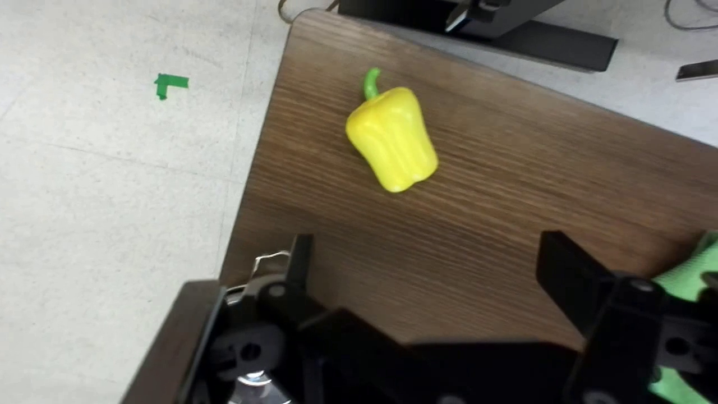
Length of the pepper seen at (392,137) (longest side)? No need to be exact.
6 cm
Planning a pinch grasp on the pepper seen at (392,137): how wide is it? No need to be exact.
4 cm
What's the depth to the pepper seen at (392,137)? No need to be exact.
23 cm
